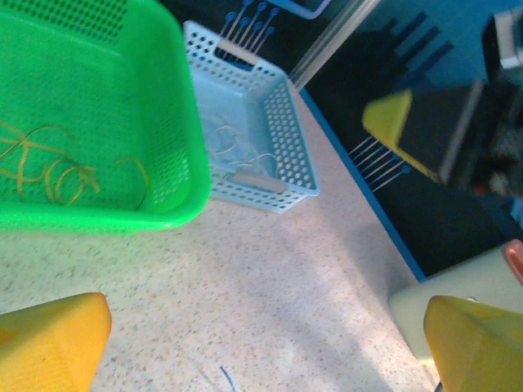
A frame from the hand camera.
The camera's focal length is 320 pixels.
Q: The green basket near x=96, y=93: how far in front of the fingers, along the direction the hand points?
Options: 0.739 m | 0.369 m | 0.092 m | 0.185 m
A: 0.369 m
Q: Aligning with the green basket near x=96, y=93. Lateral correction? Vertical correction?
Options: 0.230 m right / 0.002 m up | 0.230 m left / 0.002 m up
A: 0.230 m left / 0.002 m up
